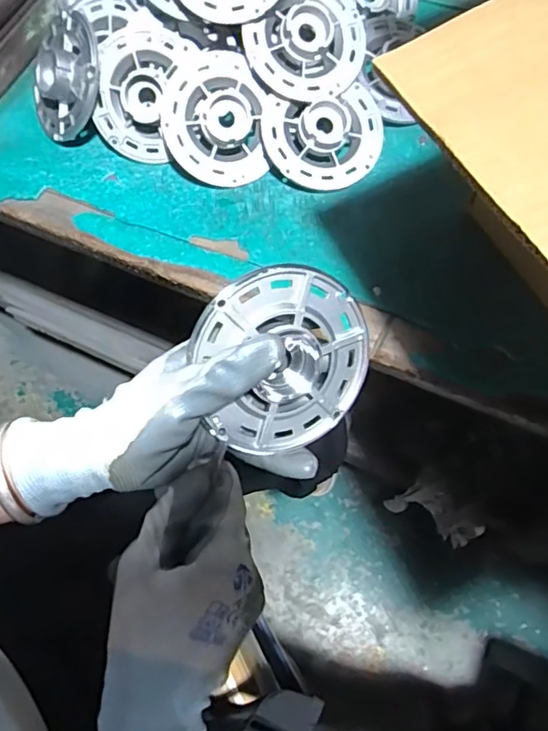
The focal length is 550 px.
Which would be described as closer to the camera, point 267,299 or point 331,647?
point 267,299

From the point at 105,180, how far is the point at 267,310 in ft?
1.01

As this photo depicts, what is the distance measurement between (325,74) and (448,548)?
87.0 centimetres

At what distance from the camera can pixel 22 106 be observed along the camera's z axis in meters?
0.57

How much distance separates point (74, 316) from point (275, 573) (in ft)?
2.04

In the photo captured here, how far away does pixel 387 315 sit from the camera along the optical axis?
459 millimetres

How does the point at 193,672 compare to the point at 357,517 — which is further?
the point at 357,517

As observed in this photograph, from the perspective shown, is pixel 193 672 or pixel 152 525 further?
pixel 152 525

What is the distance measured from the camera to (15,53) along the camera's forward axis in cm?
56.7

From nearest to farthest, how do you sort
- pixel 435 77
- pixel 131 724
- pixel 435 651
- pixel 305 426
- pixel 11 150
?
pixel 131 724 → pixel 435 77 → pixel 305 426 → pixel 11 150 → pixel 435 651

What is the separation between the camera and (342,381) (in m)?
0.34

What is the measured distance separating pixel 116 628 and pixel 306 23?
491mm

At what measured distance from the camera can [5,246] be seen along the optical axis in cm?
153.9

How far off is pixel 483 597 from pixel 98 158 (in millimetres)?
991

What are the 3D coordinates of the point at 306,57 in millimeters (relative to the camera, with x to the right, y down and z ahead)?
(29, -273, 488)

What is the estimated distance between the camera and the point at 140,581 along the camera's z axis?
26.3 cm

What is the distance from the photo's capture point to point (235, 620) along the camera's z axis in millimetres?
265

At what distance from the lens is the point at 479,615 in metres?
1.03

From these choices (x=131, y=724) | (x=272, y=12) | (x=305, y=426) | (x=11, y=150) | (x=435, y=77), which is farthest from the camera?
(x=11, y=150)

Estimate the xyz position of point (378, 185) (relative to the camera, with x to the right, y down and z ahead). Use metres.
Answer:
(0.096, -0.166, 0.510)

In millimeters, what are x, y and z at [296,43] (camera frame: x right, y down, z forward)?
(19, -281, 482)

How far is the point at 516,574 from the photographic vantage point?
102.7cm

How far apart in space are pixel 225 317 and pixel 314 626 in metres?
0.89
